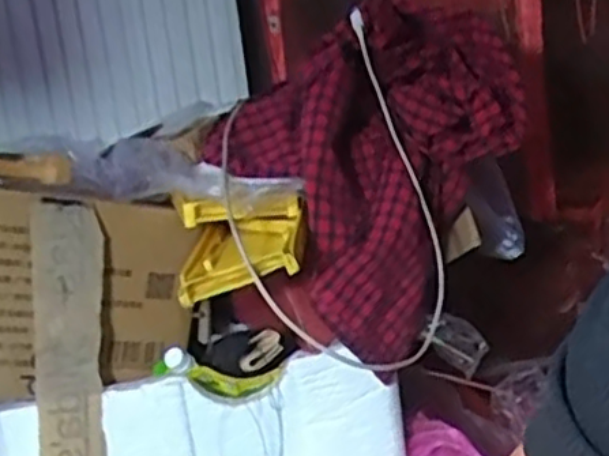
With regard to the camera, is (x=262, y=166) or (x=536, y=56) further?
(x=536, y=56)

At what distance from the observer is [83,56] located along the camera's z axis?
1.572 metres

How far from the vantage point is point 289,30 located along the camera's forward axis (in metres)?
1.549

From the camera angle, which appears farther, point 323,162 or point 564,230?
point 564,230

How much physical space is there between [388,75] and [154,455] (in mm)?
447

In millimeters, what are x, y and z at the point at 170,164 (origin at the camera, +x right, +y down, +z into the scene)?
(-132, -63, 828)

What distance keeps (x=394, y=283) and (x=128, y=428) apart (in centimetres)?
29.2

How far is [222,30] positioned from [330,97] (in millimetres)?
704

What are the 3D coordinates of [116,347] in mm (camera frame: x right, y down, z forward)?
(-184, 117, 823)

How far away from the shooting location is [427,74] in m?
0.859

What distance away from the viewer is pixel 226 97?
139.4cm

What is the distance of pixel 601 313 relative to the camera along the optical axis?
0.835 ft

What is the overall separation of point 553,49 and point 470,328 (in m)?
0.811

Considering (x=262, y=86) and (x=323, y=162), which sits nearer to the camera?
(x=323, y=162)

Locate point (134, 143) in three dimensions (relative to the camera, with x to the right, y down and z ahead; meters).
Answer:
(-0.185, -0.092, 0.914)

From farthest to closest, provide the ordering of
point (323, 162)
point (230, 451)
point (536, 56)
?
point (536, 56), point (230, 451), point (323, 162)

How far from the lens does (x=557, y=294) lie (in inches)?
63.58

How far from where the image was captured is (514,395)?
1.208 meters

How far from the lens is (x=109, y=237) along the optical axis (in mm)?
816

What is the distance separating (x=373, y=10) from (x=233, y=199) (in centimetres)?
26.9

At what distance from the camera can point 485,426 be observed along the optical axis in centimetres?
117.1

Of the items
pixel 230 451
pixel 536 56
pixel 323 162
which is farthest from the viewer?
pixel 536 56

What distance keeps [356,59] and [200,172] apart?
7.55 inches
